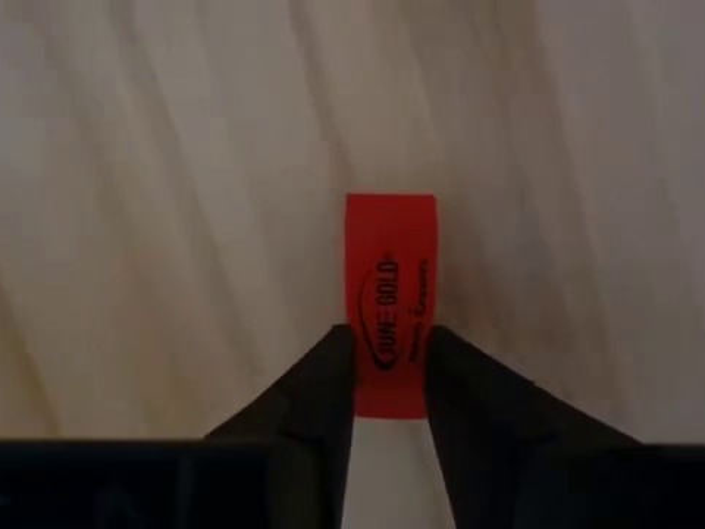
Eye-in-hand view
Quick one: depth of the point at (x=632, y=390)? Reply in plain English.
I'd say 11.3 centimetres.
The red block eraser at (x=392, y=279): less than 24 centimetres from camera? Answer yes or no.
yes
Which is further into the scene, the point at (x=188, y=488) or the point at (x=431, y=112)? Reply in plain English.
The point at (x=431, y=112) lies farther out.
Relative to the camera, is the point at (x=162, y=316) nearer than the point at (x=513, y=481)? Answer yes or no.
no
